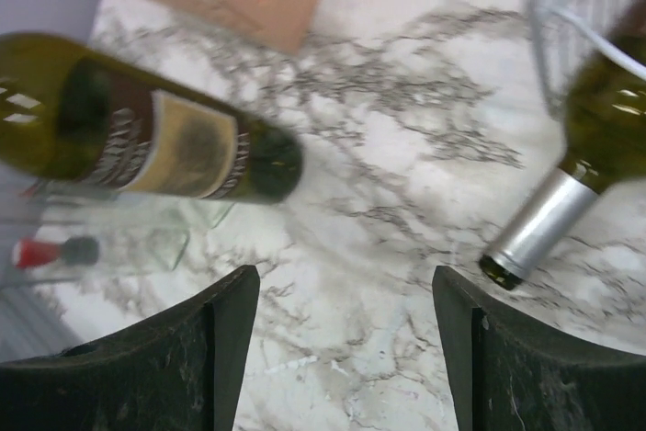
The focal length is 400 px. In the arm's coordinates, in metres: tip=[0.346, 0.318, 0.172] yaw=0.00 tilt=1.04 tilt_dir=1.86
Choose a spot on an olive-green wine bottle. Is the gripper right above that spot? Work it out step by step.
Olive-green wine bottle: at (82, 119)
Spot straight below the gripper: (452, 267)
Error right in the image ≈ -0.126 m
Error up in the image ≈ 0.073 m
Image right, in the arm's axes = (cos(yaw), sin(yaw)) = (cos(0.00), sin(0.00)) = (1.000, 0.000)
Image up, in the arm's axes = (-sin(yaw), cos(yaw)) = (0.000, 1.000)
Move = error right × image right + error up × image up = -0.126 × (1.000, 0.000) + 0.073 × (0.000, 1.000) = (-0.126, 0.073) m
New position = tip + move = (0.346, 0.318) + (-0.126, 0.073) = (0.220, 0.391) m
Length of the move = √((-0.126)² + 0.073²) = 0.146 m
Lined up (within 0.02 m)? 0.146 ≥ 0.02, so no
